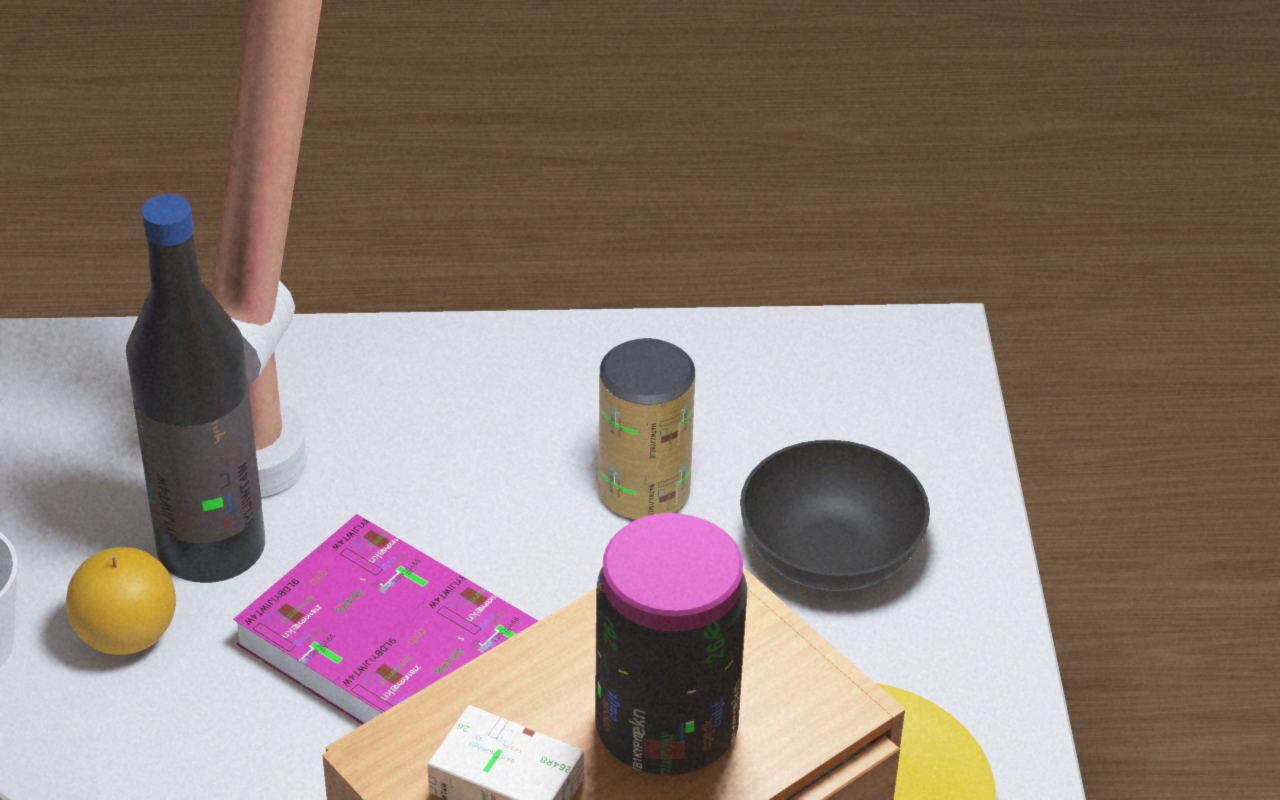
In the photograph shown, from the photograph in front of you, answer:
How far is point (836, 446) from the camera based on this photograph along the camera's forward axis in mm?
1894

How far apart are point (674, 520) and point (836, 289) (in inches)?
81.37

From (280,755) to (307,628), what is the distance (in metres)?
0.091

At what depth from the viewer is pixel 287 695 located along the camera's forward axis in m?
1.775

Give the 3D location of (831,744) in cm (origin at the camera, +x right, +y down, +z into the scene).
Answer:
(10.0, 18.0, 140.0)

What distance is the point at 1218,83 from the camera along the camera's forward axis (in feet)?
12.187

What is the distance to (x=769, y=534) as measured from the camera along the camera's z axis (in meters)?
1.875

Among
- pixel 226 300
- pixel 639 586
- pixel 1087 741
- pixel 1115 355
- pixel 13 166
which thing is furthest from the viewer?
pixel 13 166

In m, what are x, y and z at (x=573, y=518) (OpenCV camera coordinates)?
(-0.047, 0.084, 1.897)

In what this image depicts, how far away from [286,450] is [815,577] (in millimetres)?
387

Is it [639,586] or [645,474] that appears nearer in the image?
[639,586]

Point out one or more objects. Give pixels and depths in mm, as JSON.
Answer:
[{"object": "jar", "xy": [669, 643], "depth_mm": 1307}, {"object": "bowl", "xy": [834, 513], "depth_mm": 1899}]

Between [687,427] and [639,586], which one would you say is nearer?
[639,586]

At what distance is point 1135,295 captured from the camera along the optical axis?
11.111 ft

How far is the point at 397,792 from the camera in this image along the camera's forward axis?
4.503 feet

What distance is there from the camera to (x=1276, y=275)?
11.220 feet

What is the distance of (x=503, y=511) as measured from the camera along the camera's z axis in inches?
74.84

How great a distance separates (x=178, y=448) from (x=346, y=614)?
158 mm
